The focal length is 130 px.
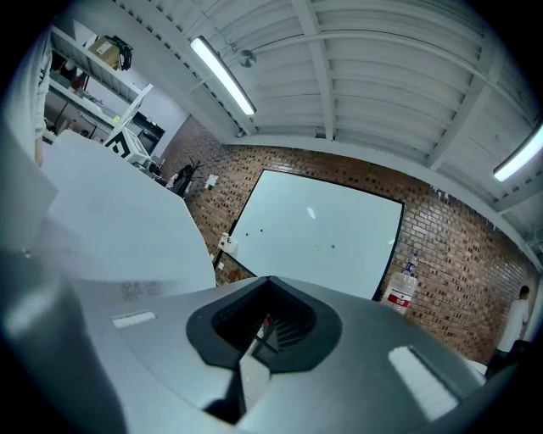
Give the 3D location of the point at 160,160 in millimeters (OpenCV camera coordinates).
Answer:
(-4658, -2312, 4168)

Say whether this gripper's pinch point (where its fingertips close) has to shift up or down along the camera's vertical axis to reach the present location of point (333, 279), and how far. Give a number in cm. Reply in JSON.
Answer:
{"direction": "down", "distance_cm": 33.5}

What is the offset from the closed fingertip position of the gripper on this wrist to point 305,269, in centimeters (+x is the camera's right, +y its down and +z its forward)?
(22.9, 29.4, 67.2)

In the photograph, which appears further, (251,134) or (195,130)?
(195,130)

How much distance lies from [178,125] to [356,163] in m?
7.220

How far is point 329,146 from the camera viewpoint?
1.572 m

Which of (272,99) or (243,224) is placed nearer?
(243,224)

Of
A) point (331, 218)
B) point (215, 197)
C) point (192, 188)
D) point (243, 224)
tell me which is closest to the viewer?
point (331, 218)

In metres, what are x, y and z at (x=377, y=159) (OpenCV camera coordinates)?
(1.332, -0.704, 1.276)

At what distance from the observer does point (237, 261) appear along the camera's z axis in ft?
3.327

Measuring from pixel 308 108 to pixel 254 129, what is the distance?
1.185 m

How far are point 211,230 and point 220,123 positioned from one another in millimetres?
1991

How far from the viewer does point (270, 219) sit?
1.000m

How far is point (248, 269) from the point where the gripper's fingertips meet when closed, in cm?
94.2

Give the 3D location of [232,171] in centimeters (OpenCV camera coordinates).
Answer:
(-67.6, -76.9, 213.5)

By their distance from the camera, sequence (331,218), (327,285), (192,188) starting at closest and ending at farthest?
(327,285) → (331,218) → (192,188)

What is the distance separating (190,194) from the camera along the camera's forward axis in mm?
2467

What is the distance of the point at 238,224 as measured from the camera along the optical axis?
1.118 m

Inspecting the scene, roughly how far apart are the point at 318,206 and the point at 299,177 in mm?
298

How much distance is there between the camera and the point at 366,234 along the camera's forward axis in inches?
26.87

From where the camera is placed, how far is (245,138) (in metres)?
2.283

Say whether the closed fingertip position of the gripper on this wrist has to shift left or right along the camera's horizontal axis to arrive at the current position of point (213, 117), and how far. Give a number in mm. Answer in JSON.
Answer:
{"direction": "left", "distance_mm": 1050}

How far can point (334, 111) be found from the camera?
1290mm

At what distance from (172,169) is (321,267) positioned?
462.6 centimetres

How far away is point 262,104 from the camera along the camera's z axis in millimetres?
1637

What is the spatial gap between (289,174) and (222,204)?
1.361m

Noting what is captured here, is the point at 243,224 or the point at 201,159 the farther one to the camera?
the point at 201,159
